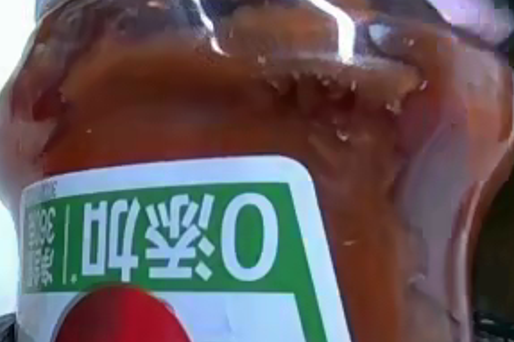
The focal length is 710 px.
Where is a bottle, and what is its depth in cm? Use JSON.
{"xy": [249, 145], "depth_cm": 6.6}
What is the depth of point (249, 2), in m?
0.068
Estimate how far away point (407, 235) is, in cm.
6.7
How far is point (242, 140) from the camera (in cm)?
6.6
